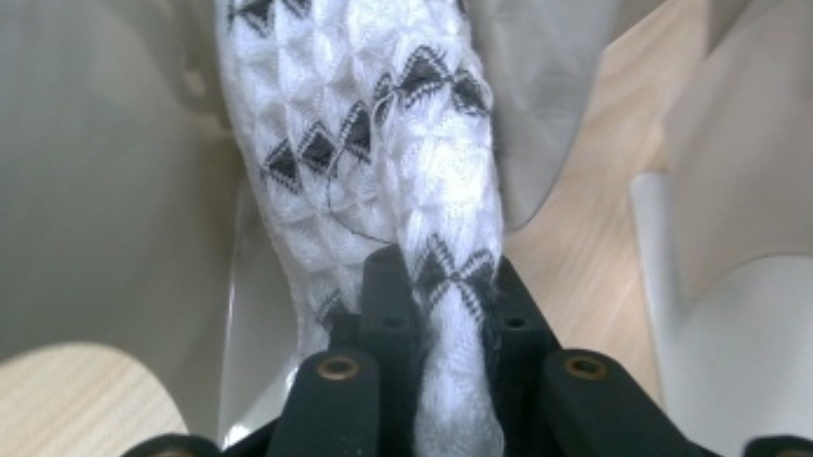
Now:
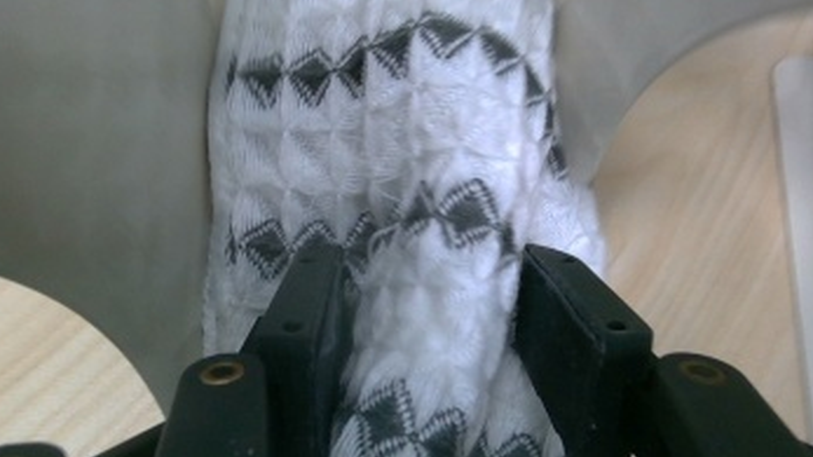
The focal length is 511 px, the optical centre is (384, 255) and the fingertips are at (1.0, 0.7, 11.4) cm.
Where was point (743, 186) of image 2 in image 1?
[599, 259]
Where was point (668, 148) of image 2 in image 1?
[548, 231]
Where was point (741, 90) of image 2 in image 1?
[601, 186]
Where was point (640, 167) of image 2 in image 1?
[528, 245]
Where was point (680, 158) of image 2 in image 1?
[556, 237]
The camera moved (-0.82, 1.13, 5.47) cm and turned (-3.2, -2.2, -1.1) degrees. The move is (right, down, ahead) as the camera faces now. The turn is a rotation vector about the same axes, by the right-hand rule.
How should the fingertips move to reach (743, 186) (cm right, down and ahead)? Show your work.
Match in image 1: (599, 259)
Lens distortion: small
Corrected for the turn = (599, 259) rotated by (3.2, 2.2, 1.1) degrees = (623, 235)
Parallax in x = 623 - 743 = -120 px
Pixels from centre = 623 - 384 = 239 px
Depth = (focal length * move right - pixels from centre * move ahead) / parallax = (511 * (-0.82) - 239 * 5.47) / (-120) = (-419.02 - 1307.33) / (-120) = -1726.35 / (-120) = 14.4 cm
Right of the camera ≈ 10.3 cm
Down from the camera ≈ -2.0 cm
Offset = (right, down, depth) - fingertips = (10.3, -2.0, 14.4) - (1.0, 0.7, 11.4) = (9.3, -2.7, 3.0) cm
Between the fingers? no
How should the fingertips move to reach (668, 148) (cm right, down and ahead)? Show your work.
Match in image 1: (548, 231)
Lens distortion: small
Corrected for the turn = (548, 231) rotated by (3.2, 2.2, 1.1) degrees = (571, 205)
Parallax in x = 571 - 668 = -97 px
Pixels from centre = 571 - 384 = 187 px
Depth = (focal length * move right - pixels from centre * move ahead) / parallax = (511 * (-0.82) - 187 * 5.47) / (-97) = (-419.02 - 1022.89) / (-97) = -1441.91 / (-97) = 14.9 cm
Right of the camera = (x - centre x) * depth / focal length = (668 - 384) * 14.9 / 511 = 8.3 cm
Down from the camera = (y - centre y) * depth / focal length = (148 - 255) * 14.9 / 511 = -3.1 cm
Offset = (right, down, depth) - fingertips = (8.3, -3.1, 14.9) - (1.0, 0.7, 11.4) = (7.3, -3.8, 3.5) cm
Between the fingers? no
